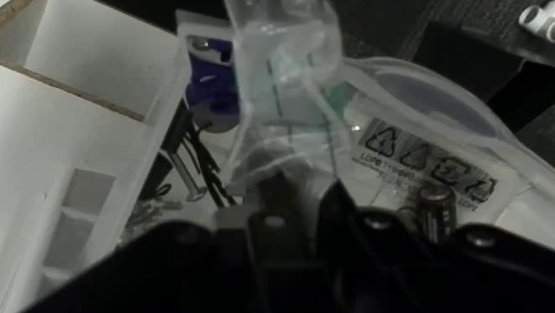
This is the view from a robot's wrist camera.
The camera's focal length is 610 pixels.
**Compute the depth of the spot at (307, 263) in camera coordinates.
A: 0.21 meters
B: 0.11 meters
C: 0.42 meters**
B: 0.11 meters

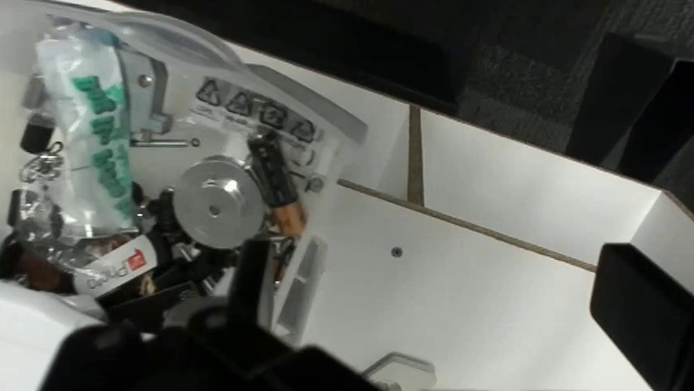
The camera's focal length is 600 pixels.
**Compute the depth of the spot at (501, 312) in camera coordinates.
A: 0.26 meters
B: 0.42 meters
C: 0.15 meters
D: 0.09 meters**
B: 0.42 meters

